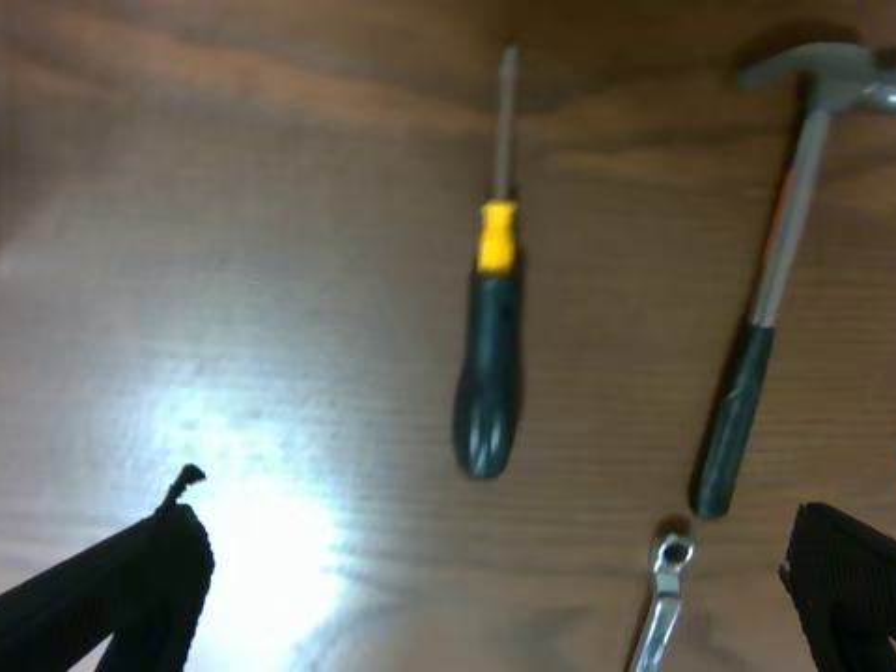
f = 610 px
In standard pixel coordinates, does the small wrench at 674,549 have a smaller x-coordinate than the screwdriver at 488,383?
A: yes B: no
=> B
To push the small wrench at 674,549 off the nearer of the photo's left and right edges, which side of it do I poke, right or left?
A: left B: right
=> A
